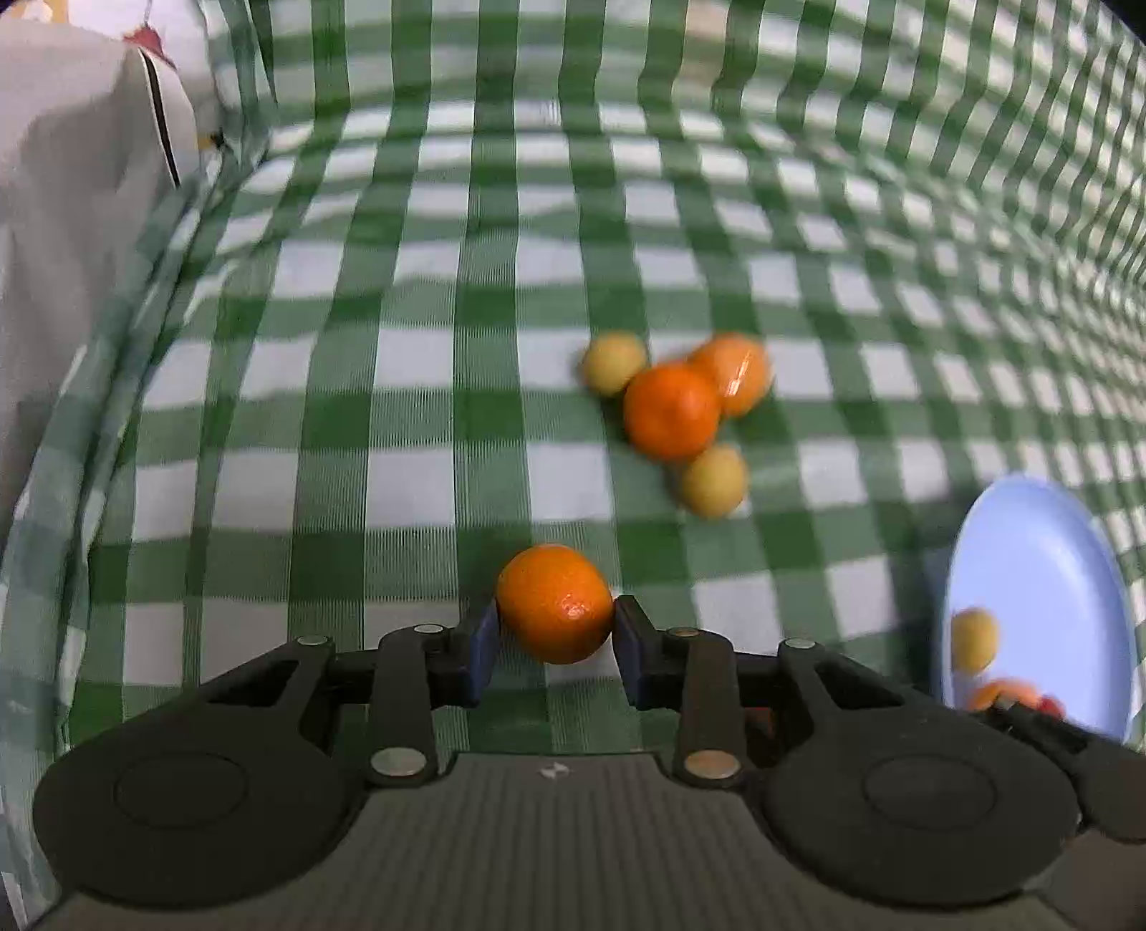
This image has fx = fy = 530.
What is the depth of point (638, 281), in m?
0.250
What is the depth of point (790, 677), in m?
0.081
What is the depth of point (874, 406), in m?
0.238
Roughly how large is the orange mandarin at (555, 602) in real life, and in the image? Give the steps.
True size ≈ 3.5 cm
Edge pixels: (519, 552), (592, 654)
Size in the image = sqrt((592 - 519)^2 + (654 - 552)^2) = 125 px
